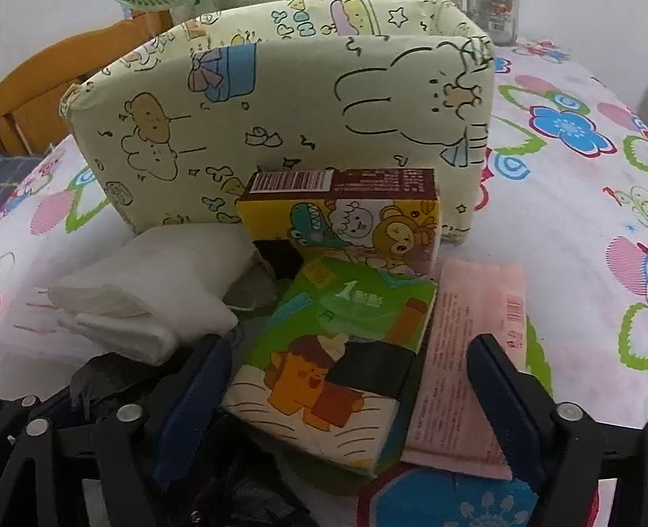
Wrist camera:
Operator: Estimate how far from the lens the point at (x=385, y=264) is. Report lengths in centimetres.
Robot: 13.5 cm
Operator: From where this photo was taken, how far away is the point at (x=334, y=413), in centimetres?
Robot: 9.9 cm
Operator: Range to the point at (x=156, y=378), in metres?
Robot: 0.104 m
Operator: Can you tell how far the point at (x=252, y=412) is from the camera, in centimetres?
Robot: 10.1 cm
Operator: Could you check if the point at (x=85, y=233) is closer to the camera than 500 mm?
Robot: yep
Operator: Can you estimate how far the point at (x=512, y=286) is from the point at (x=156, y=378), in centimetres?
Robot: 14.2 cm
